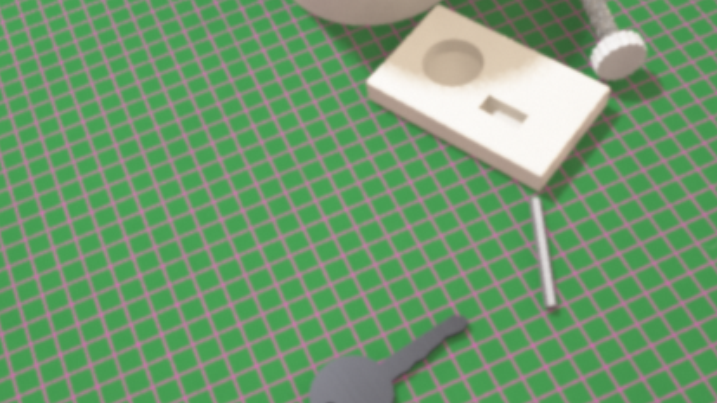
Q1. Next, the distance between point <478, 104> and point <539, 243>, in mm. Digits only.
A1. 58

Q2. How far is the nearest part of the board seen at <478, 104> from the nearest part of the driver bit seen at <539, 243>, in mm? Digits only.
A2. 5

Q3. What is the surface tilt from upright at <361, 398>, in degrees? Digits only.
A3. 90

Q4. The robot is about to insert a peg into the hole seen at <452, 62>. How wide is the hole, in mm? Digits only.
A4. 23

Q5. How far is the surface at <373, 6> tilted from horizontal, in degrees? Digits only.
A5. 87

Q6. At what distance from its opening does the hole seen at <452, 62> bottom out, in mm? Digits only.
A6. 7

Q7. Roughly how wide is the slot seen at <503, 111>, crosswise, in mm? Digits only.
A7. 8

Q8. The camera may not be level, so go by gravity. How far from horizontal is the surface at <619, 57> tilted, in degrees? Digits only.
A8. 89

